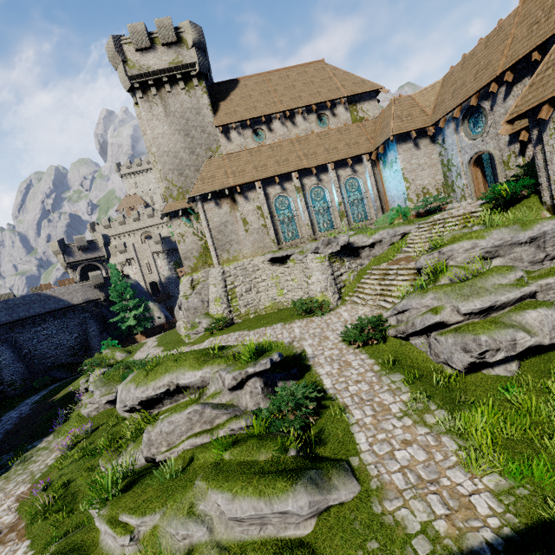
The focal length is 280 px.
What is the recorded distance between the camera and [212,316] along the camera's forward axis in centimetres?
2114

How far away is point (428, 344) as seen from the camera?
31.8 ft

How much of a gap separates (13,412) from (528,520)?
1386 inches

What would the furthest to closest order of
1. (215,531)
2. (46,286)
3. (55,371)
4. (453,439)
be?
(46,286)
(55,371)
(453,439)
(215,531)

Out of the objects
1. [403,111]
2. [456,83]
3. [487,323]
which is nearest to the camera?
[487,323]

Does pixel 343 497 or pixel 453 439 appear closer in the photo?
pixel 343 497

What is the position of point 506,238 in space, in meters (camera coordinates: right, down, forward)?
(7.97, -1.38, 9.68)

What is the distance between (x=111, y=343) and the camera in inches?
1150

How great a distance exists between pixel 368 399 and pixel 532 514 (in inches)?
155

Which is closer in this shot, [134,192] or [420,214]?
[420,214]

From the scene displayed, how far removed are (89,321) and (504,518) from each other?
139 ft

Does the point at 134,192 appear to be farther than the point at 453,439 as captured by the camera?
Yes

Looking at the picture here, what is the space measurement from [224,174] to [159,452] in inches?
755

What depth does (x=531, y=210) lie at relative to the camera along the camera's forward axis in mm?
11664

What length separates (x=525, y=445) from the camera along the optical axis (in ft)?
18.7

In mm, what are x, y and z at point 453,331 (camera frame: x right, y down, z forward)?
(5349, 1651, 8453)

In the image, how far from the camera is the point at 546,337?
782 centimetres

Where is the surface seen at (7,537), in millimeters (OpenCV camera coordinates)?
(-9468, 9103, 9727)

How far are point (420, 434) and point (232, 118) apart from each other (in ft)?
85.1

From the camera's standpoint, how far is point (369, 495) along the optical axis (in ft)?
17.8

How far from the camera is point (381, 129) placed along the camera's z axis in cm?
2161

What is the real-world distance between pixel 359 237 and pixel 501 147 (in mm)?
8844

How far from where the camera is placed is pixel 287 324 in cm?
1625
